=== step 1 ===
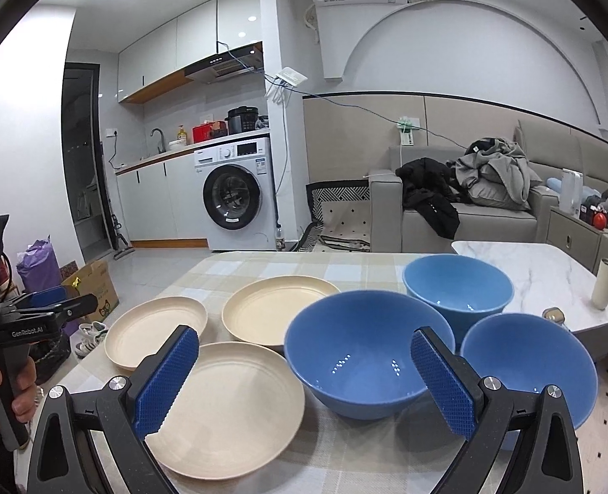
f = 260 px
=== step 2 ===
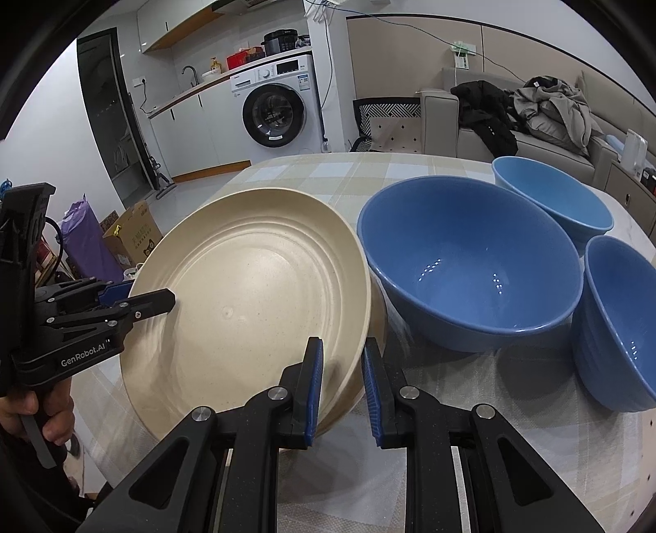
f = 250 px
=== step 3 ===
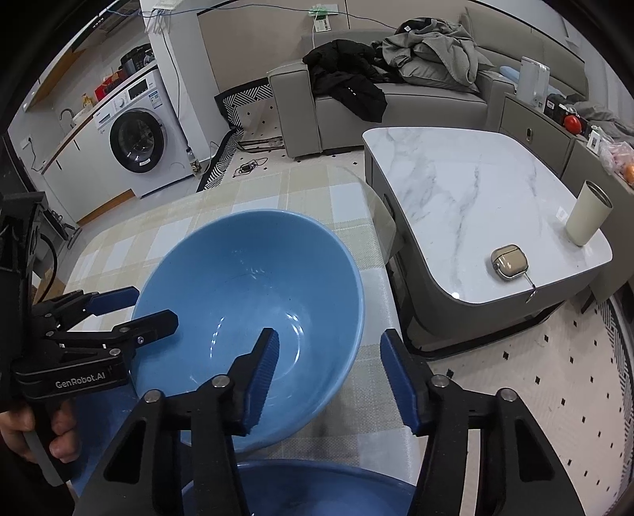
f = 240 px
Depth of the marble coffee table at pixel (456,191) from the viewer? About 47 cm
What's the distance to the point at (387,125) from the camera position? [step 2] About 193 cm
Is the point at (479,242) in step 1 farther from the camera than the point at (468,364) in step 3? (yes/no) Yes
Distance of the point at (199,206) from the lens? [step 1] About 218 cm
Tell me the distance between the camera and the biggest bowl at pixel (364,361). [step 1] About 30 cm
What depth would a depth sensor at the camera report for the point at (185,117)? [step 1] About 248 cm
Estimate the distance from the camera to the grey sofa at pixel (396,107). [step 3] About 107 cm
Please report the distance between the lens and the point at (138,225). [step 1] About 246 cm
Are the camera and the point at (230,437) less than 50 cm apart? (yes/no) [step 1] Yes
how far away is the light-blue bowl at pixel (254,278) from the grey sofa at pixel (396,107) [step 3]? About 132 cm
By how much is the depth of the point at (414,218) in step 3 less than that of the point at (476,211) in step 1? 101 cm
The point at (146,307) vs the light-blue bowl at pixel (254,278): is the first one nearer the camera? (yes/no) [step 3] Yes
